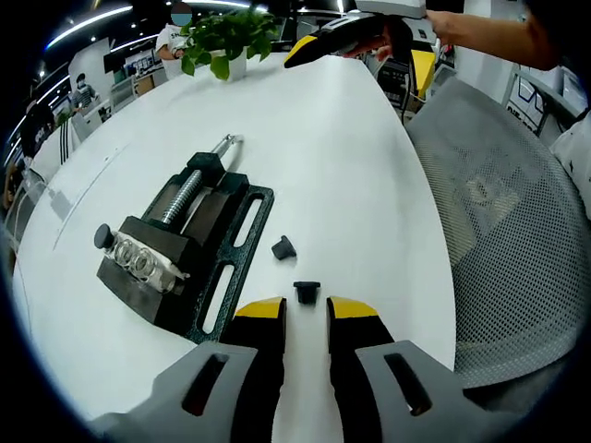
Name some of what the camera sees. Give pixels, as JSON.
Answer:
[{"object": "glass vials", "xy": [143, 261]}, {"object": "vise", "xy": [186, 235]}, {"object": "dark round cap", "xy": [104, 236]}]

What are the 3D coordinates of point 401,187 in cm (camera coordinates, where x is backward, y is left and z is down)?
(-21.2, -11.8, -3.4)

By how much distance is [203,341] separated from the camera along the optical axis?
0.100m

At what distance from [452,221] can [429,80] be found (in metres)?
0.166

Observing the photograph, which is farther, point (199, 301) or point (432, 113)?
point (432, 113)

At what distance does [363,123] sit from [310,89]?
23.1 centimetres

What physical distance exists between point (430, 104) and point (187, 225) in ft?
1.363

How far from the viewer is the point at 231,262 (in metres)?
0.142

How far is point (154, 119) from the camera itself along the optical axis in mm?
355

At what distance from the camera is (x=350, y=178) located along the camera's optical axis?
0.707ft

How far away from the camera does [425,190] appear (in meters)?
0.213

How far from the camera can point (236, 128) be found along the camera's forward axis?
0.284m

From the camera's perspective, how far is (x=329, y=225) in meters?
0.174

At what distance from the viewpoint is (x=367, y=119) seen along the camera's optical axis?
332 mm

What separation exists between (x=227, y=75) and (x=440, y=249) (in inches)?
27.04

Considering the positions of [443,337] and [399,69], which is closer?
[443,337]

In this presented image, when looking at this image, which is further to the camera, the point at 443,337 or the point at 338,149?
the point at 338,149

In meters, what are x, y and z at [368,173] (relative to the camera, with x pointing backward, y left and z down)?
(-0.223, -0.080, -0.051)
